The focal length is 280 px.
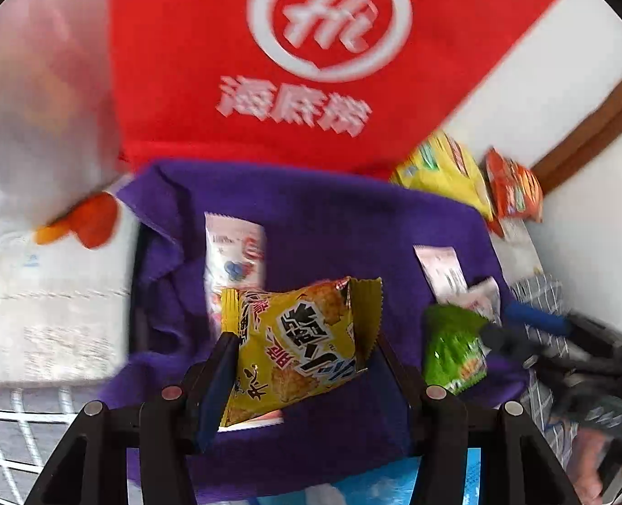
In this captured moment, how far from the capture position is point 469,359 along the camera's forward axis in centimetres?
16.4

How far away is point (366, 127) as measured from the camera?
180 millimetres

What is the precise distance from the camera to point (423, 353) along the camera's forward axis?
0.662 ft

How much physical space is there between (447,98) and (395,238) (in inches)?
5.14

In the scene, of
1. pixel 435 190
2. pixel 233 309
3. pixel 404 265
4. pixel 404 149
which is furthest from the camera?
pixel 435 190

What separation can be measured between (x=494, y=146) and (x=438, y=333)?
383 millimetres

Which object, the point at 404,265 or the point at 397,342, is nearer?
the point at 397,342

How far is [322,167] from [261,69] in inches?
3.79

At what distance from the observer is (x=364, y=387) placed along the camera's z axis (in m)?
0.17

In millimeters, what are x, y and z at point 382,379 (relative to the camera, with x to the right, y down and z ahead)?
(25, 43, 87)

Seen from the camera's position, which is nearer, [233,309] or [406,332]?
[233,309]

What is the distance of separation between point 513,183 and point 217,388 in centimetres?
49.3

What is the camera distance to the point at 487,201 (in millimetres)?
326

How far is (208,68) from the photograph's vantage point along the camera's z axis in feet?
0.40

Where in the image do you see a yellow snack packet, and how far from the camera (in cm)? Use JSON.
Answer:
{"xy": [299, 347], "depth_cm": 10.0}

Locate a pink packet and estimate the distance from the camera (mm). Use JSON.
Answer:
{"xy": [234, 256], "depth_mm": 143}

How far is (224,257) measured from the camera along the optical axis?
13.9 centimetres

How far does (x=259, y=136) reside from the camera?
174 millimetres

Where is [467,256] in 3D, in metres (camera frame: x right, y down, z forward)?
(0.166, 0.003, 0.264)
